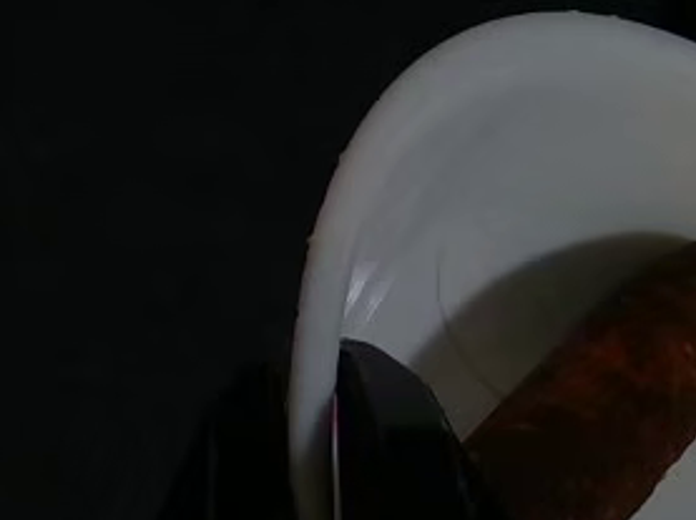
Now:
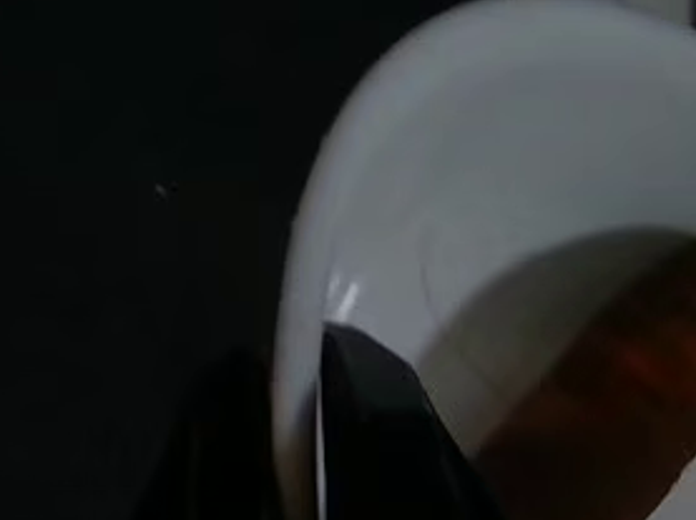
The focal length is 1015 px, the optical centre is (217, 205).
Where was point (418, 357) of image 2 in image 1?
moved
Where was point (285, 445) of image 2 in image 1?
on the gripper
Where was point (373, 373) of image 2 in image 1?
on the gripper
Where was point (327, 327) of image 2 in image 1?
on the gripper
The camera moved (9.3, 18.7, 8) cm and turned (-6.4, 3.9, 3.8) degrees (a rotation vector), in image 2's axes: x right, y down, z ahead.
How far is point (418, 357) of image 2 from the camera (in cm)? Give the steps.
Match in image 1: it moved, so can't triangulate
Estimated depth ≈ 14.1 cm
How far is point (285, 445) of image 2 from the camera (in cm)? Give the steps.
Match in image 1: it moves with the camera, so can't triangulate
Estimated depth ≈ 8.6 cm
